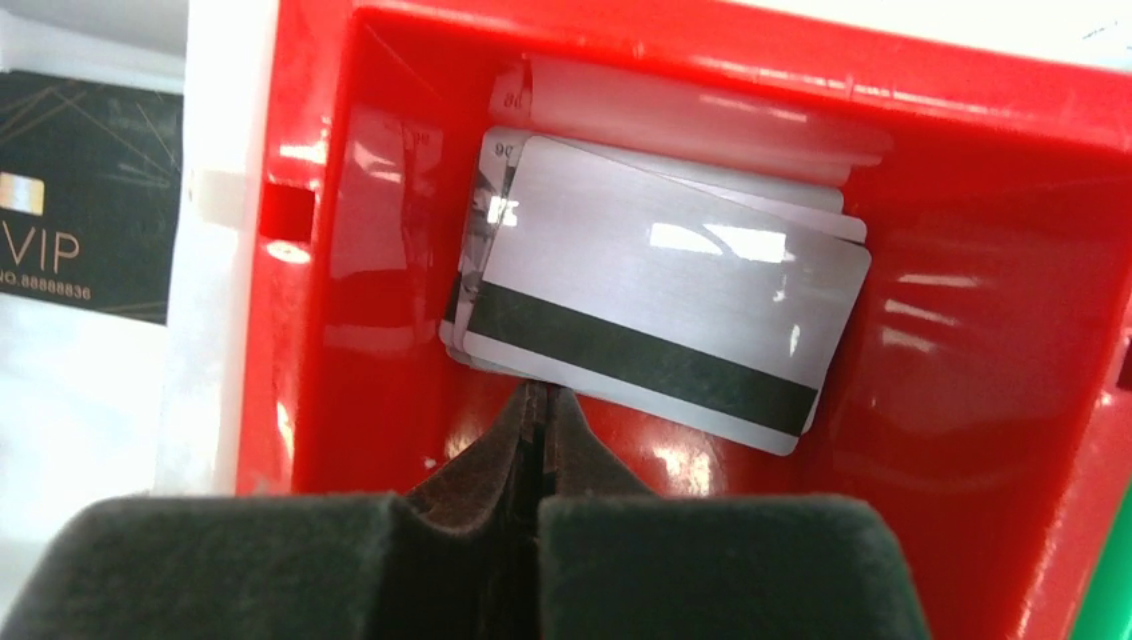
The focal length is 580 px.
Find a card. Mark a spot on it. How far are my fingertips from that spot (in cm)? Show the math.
Where the fingertips would meet: pixel (548, 396), depth ≈ 14.9 cm
Card: pixel (666, 300), depth ≈ 13.6 cm
Ahead = object depth − fingertip depth = 13.6 − 14.9 = -1.3 cm
Right of the fingertips ≈ 2.8 cm
Down from the fingertips ≈ -2.4 cm
Total distance = √(ahead² + right² + down²) = √((-1.3)² + 2.8² + (-2.4)²) = 3.9 cm
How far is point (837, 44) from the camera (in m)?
0.069
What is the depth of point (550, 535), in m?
0.032
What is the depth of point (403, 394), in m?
0.123
